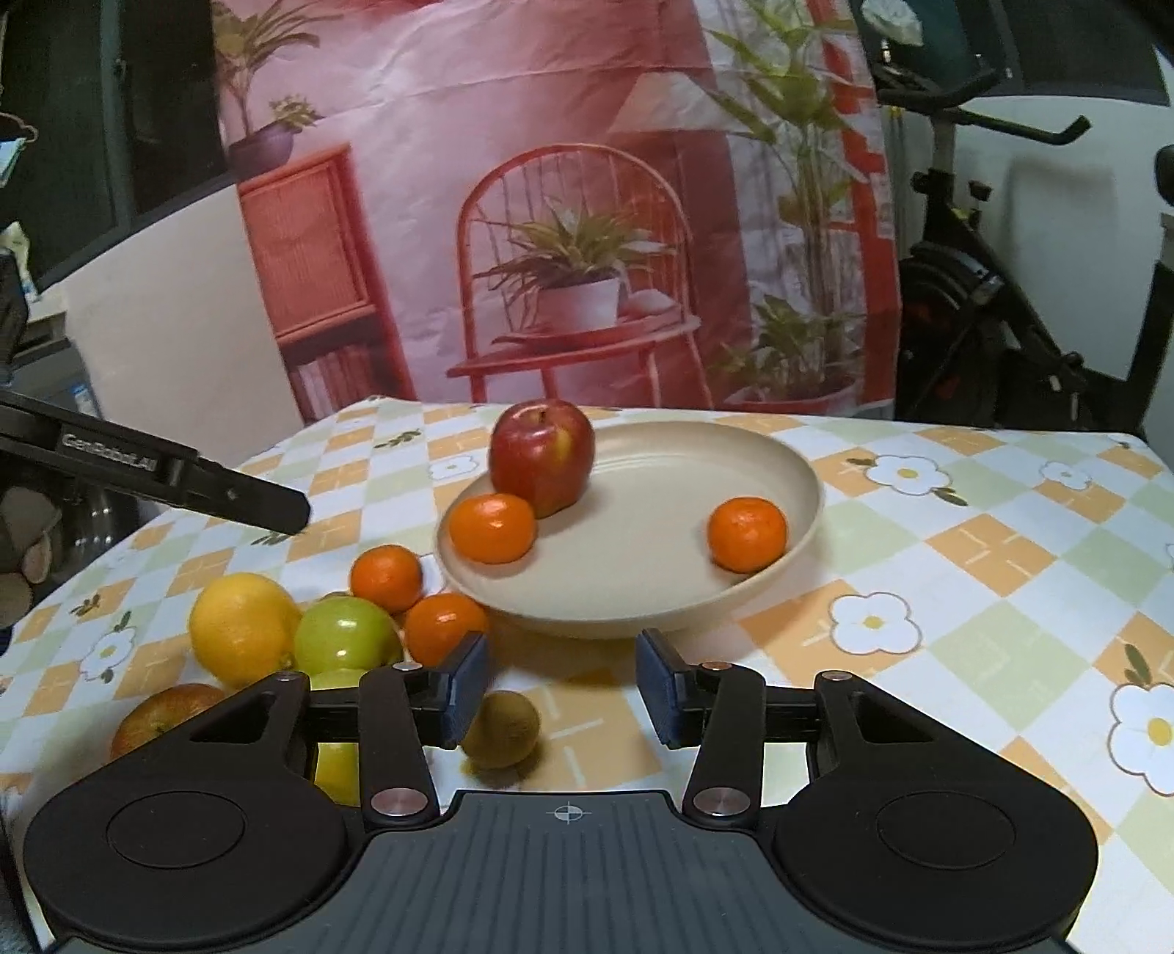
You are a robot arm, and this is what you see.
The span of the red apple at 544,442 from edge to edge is 0.057 m.
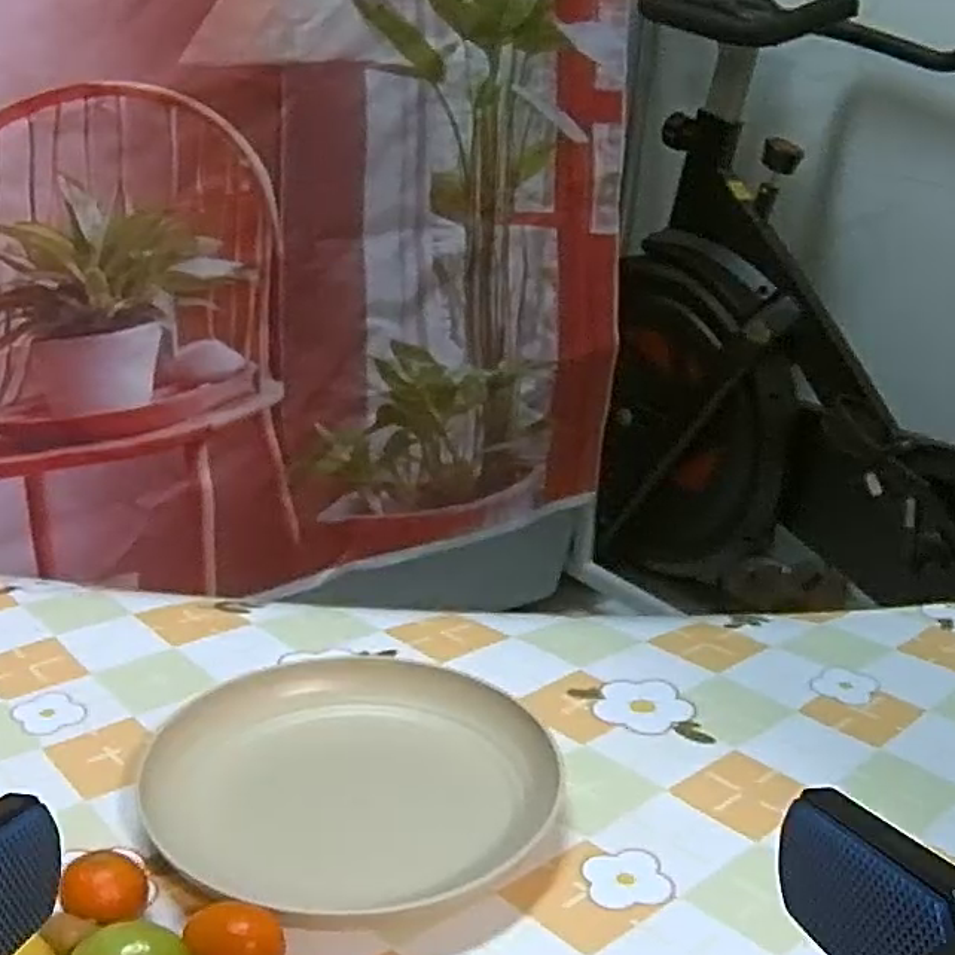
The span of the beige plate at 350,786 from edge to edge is 0.196 m.
